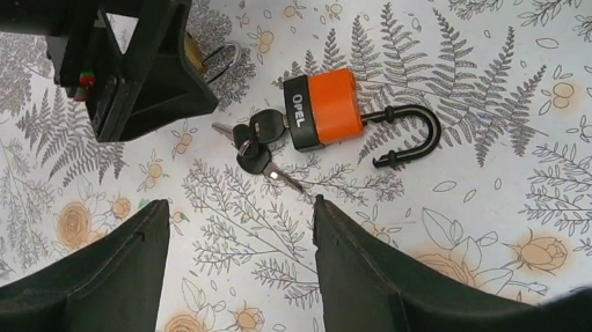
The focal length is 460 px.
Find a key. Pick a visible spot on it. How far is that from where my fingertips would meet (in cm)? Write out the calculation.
Where the fingertips would meet: pixel (240, 209), depth ≈ 14.9 cm
Key: pixel (269, 125), depth ≈ 29.3 cm
Ahead = object depth - fingertip depth = 29.3 - 14.9 = 14.4 cm
Right of the fingertips ≈ 1.7 cm
Down from the fingertips ≈ -3.5 cm
Distance = sqrt(ahead^2 + right^2 + down^2) = sqrt(14.4^2 + 1.7^2 + (-3.5)^2) = 14.9 cm
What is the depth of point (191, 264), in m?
0.325
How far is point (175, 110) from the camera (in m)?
0.276
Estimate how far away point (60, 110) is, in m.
0.423
